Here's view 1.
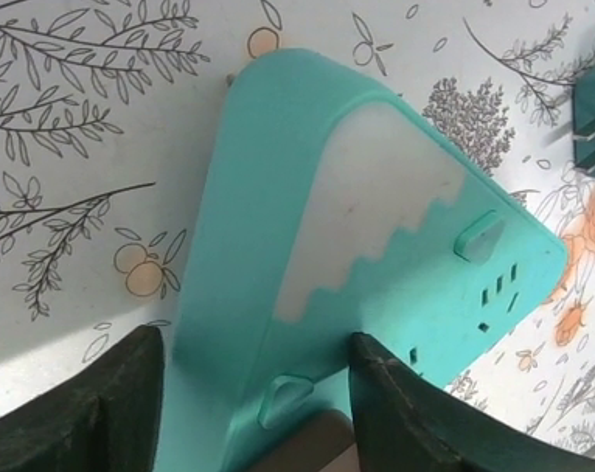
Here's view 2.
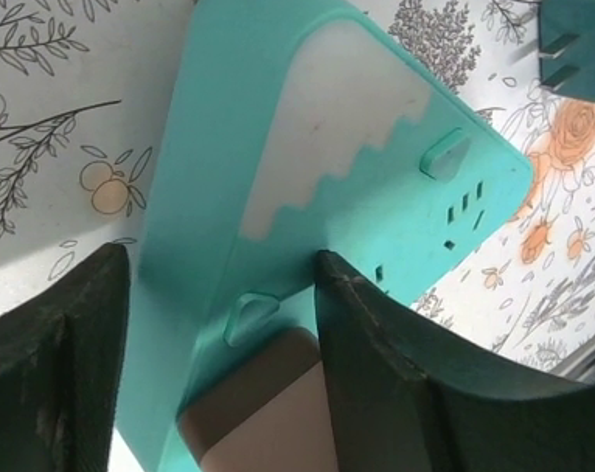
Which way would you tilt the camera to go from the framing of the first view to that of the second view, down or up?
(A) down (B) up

(A)

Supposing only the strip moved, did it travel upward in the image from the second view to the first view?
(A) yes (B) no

(B)

